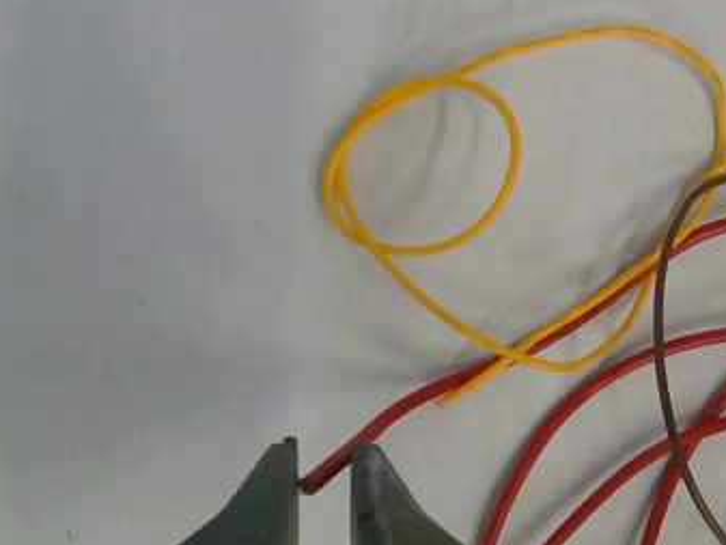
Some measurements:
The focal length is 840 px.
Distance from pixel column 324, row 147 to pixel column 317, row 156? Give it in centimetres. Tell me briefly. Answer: Close to 0.2 cm.
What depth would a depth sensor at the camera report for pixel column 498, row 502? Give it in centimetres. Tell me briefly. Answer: It's about 18.8 cm away.
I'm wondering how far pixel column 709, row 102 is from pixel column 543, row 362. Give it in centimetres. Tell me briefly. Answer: Straight line: 6.7 cm.
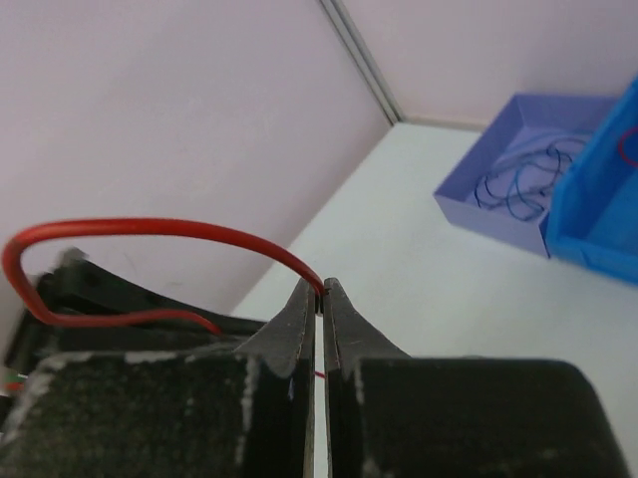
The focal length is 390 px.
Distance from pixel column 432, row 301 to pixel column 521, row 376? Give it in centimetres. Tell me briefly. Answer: Close to 54.6 cm.
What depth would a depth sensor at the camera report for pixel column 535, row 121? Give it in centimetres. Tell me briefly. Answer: It's about 62.8 cm away.
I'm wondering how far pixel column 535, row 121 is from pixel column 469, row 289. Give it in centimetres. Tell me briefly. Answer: Straight line: 31.2 cm.
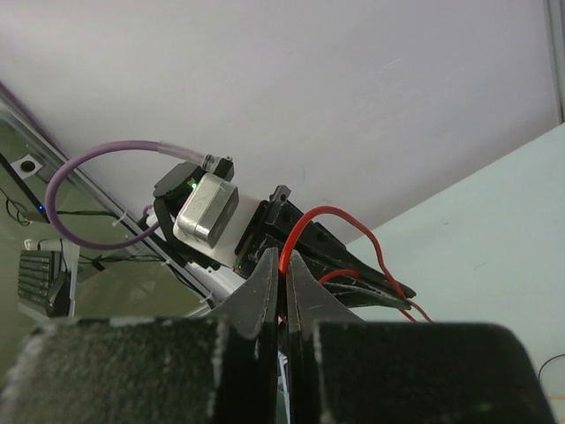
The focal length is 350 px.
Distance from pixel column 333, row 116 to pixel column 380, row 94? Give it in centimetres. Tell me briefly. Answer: Close to 11.1 cm.
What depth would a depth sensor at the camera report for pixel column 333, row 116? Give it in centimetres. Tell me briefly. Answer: It's about 76.2 cm away.
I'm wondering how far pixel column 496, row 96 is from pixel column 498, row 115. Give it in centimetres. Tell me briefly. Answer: Straight line: 4.8 cm.
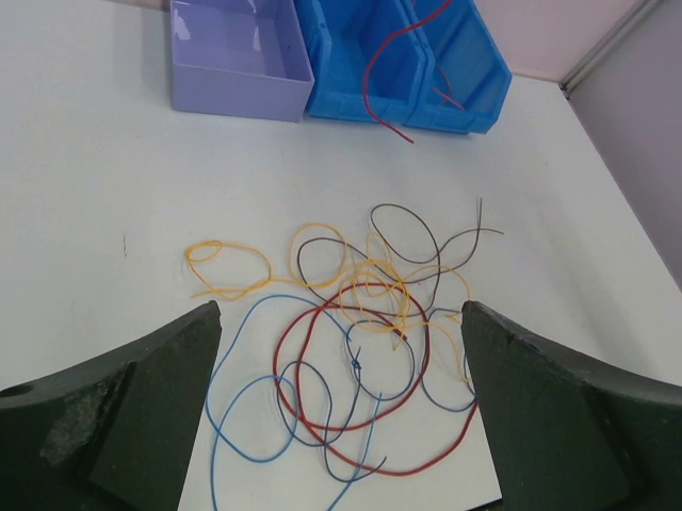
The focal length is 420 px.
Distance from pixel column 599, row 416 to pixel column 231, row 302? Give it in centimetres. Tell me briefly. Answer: Close to 39.7 cm.
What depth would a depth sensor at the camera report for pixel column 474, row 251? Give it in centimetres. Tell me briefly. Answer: It's about 58.7 cm away.
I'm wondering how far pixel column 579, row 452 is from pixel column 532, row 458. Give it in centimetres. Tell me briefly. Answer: Straight line: 2.1 cm.
